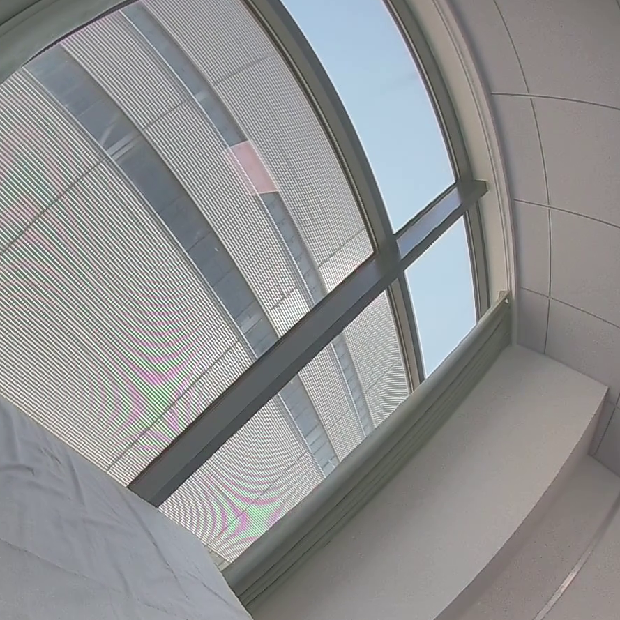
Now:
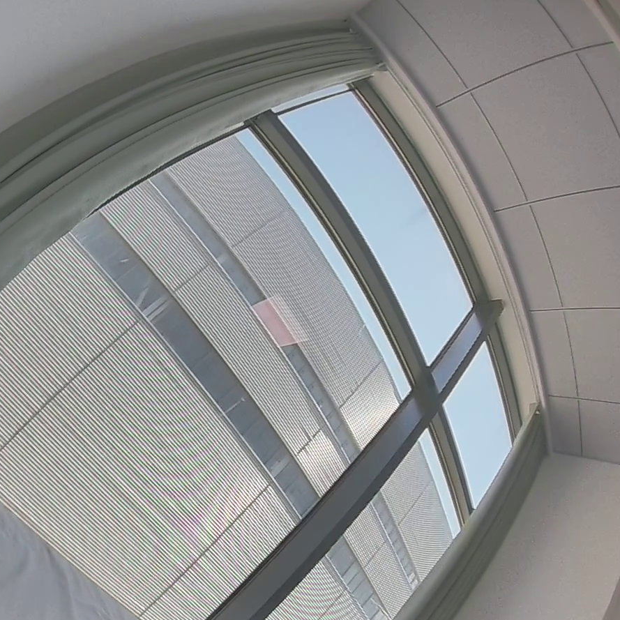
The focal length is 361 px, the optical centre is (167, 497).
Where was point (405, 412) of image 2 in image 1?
[364, 272]
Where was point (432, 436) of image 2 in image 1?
[389, 300]
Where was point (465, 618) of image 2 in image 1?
[404, 481]
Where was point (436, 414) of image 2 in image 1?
[396, 280]
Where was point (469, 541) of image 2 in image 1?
[418, 405]
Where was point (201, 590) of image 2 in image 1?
[148, 432]
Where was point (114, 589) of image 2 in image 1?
[64, 431]
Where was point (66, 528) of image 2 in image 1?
[14, 374]
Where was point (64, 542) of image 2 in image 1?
[13, 388]
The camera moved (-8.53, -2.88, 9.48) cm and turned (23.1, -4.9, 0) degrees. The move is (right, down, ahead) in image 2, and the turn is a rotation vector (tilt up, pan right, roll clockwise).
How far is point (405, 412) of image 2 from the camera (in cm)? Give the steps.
In image 1: (364, 272)
Lens distortion: too large to triangulate
Depth by eye ≈ 150.5 cm
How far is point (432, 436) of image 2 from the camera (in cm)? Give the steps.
In image 1: (389, 300)
Lens distortion: too large to triangulate
Depth by eye ≈ 158.7 cm
